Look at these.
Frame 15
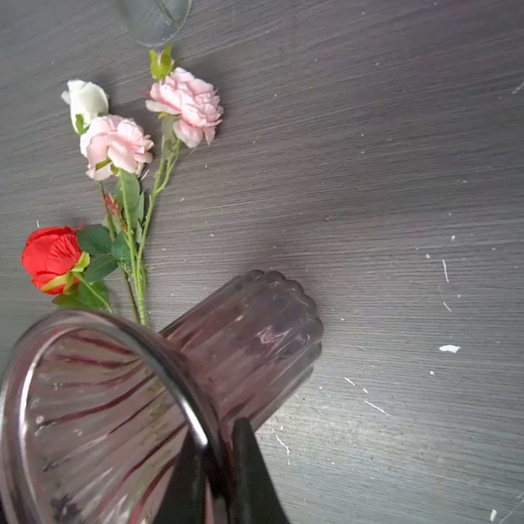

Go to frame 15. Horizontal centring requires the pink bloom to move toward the right.
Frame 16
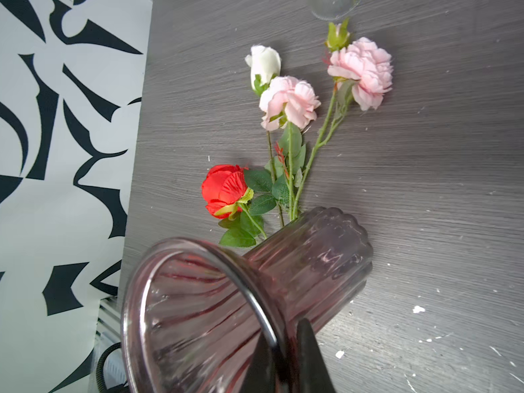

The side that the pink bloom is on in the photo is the right.
